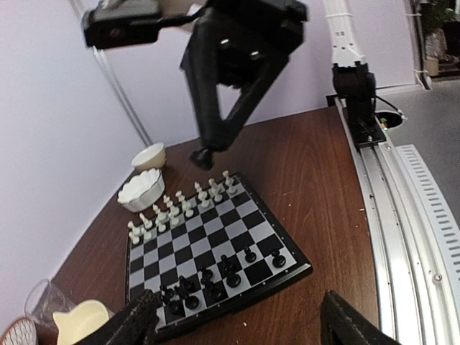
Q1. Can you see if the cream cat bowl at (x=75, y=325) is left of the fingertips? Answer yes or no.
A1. yes

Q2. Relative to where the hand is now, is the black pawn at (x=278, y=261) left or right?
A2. right

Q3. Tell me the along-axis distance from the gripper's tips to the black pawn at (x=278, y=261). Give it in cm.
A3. 16.0 cm

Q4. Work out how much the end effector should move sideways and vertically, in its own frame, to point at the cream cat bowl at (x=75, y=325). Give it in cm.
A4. left by 27.9 cm; down by 26.5 cm

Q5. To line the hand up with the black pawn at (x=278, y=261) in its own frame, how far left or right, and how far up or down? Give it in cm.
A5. right by 5.0 cm; down by 12.8 cm

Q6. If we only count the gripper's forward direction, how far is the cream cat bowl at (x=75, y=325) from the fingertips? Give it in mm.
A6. 105 mm

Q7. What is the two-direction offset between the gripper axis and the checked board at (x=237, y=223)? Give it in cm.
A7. left by 0.3 cm; down by 13.6 cm

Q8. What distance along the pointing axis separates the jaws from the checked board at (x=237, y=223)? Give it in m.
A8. 0.259 m

